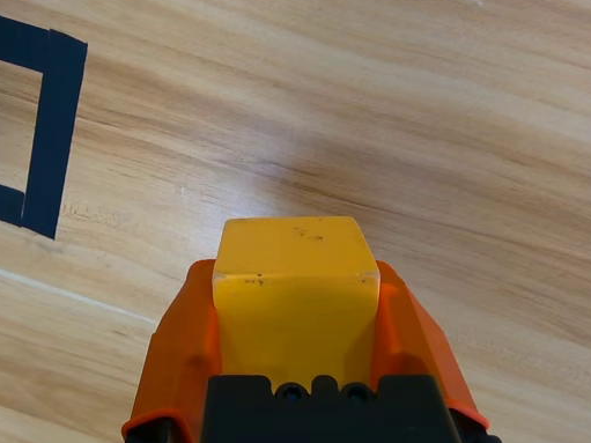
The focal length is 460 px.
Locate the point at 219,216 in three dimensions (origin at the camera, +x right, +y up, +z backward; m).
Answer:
(-0.039, 0.002, -0.230)

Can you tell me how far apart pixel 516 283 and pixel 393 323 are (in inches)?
5.70

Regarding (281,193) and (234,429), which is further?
(281,193)

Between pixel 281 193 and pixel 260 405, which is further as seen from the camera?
pixel 281 193

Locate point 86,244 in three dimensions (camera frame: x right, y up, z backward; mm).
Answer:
(-113, -12, -238)

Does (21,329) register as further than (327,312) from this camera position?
Yes

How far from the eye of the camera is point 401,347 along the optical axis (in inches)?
4.10

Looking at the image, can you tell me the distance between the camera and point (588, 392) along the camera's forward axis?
0.240 metres

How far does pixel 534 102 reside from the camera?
0.211 m

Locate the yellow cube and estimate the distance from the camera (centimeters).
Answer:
(294, 293), 11.9 centimeters

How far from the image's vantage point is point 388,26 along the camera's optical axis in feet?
0.680

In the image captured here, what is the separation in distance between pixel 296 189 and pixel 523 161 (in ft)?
0.348

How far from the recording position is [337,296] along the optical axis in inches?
4.70

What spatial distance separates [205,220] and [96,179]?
0.060 metres

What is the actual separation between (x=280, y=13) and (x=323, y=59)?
2.8 cm

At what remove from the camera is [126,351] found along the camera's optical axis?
25.0cm

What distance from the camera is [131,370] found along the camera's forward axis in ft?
0.831

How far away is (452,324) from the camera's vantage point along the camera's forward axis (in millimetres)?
236

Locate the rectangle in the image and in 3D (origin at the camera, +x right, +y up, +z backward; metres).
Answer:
(46, 139), at (-0.127, 0.042, -0.227)
